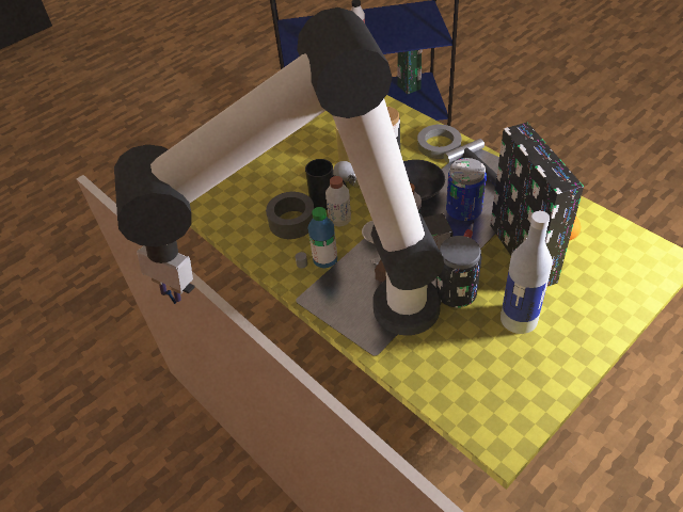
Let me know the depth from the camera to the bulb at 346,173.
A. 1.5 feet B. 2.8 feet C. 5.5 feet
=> C.
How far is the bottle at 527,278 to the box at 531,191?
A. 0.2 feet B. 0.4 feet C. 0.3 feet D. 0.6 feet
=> D.
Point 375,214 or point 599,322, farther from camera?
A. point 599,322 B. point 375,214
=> A.
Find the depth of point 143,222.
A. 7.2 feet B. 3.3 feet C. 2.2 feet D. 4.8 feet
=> B.
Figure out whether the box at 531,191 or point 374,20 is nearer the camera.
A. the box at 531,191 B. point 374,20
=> A.
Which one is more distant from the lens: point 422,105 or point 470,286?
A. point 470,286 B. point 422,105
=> B.
